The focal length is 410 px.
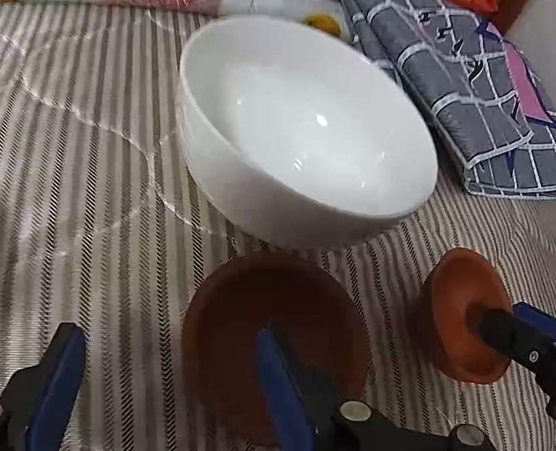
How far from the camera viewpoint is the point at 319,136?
215 mm

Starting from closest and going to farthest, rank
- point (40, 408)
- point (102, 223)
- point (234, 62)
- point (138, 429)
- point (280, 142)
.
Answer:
point (40, 408) → point (138, 429) → point (102, 223) → point (234, 62) → point (280, 142)

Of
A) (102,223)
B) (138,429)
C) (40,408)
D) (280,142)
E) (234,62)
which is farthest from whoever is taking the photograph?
(280,142)

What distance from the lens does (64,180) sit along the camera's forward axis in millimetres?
164

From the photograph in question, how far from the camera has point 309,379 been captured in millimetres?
93

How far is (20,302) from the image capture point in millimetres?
131

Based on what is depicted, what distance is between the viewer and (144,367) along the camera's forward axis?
0.14 metres

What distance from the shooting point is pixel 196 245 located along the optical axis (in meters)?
0.18

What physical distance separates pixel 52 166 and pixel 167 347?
9.8 centimetres

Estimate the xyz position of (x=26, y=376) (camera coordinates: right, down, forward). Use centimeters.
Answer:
(-5.6, 3.6, 7.6)

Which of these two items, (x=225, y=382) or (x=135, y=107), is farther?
(x=135, y=107)

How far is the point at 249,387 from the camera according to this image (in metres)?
0.14

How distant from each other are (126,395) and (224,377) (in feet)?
0.12

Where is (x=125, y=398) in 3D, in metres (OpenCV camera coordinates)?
(-0.053, 0.064, 0.133)

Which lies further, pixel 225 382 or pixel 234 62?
pixel 234 62

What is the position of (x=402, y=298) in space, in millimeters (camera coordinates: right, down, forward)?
(68, 38, 211)

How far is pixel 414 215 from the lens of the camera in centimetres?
24.9

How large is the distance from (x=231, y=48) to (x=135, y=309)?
0.421 feet

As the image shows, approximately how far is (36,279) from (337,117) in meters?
0.17

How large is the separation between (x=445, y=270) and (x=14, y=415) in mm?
191

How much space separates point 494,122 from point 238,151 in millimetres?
269

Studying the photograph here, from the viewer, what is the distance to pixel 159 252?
167 mm

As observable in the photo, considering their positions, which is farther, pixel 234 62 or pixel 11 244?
pixel 234 62
